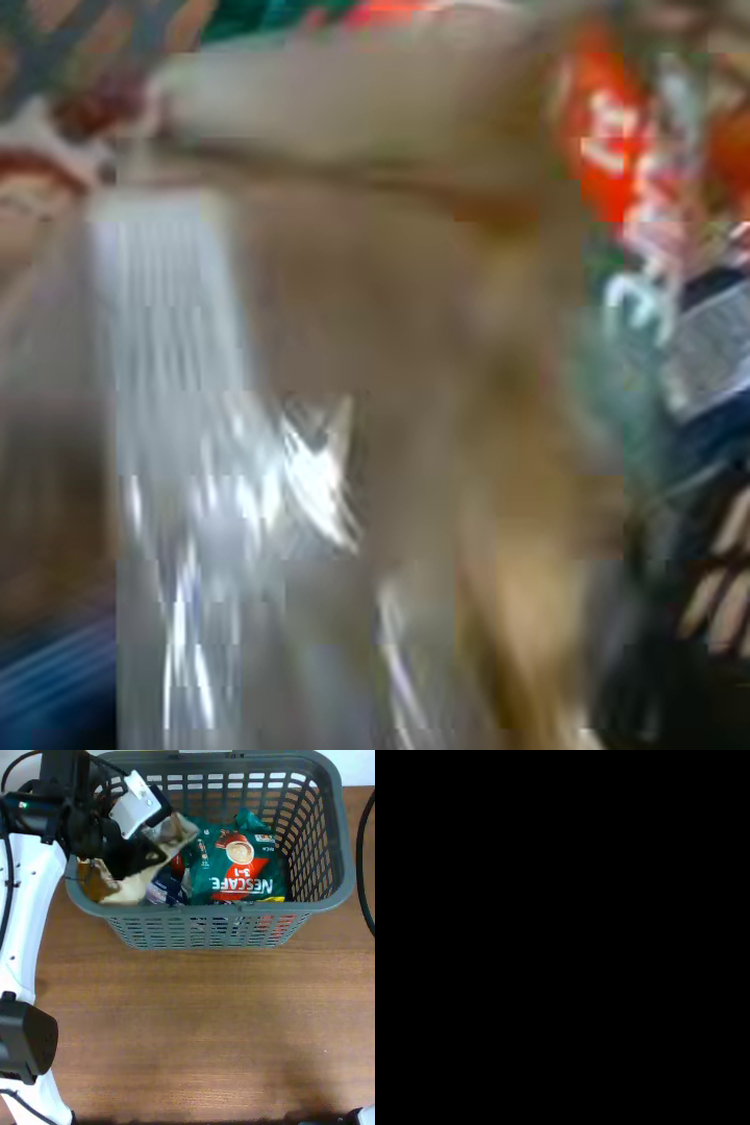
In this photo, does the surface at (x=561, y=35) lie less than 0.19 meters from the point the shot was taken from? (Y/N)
N
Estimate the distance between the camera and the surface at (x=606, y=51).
The camera is 0.255 meters from the surface at (x=606, y=51).
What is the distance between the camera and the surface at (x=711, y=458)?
Its depth is about 0.269 meters.
